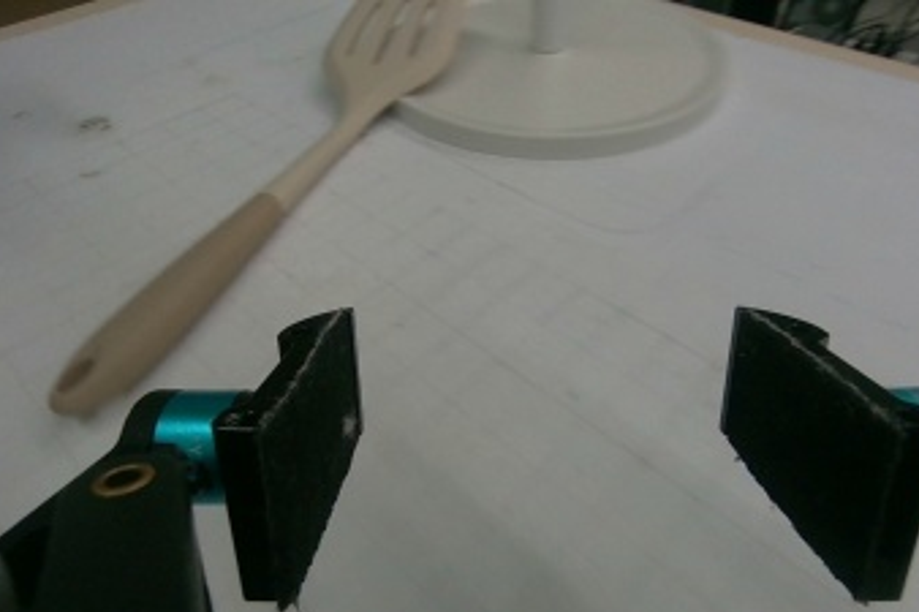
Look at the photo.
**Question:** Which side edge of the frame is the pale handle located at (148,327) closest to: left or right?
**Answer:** Left

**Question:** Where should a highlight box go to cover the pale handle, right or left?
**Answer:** Left

